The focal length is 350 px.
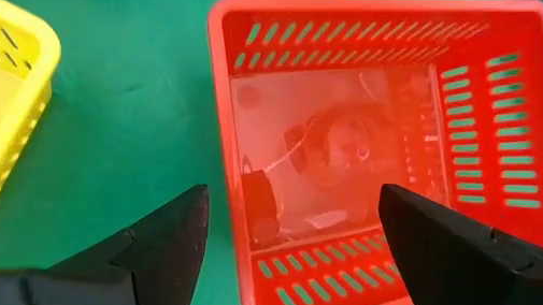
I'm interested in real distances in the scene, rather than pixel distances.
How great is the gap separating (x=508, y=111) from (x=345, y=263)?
107mm

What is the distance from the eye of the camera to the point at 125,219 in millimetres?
150

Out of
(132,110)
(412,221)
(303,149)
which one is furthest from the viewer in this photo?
(303,149)

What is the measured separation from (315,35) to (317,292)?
4.06 inches

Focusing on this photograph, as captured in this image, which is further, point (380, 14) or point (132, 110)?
point (132, 110)

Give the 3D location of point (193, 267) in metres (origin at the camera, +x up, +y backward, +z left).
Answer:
(-0.029, -0.089, 0.020)

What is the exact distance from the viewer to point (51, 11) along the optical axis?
0.464 ft

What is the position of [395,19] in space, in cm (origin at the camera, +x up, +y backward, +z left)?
(5.3, -13.7, -4.9)

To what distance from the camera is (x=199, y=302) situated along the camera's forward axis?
0.520 feet

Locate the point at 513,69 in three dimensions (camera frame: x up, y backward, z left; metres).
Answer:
(0.040, -0.167, -0.116)

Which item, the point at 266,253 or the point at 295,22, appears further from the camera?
the point at 266,253

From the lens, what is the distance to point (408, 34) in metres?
0.154

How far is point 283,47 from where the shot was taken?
14.5 cm

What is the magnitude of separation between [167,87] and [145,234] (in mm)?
100

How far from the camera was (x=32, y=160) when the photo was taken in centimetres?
13.8

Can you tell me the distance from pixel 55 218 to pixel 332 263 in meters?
0.121

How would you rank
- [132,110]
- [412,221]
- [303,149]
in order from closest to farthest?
[412,221], [132,110], [303,149]

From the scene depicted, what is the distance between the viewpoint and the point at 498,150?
0.177 m

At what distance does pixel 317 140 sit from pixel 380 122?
0.039m

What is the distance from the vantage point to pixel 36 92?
0.318 ft

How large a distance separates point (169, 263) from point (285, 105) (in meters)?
0.114

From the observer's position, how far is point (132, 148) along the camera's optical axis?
0.496 ft

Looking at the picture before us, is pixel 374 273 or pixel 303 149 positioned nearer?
pixel 374 273
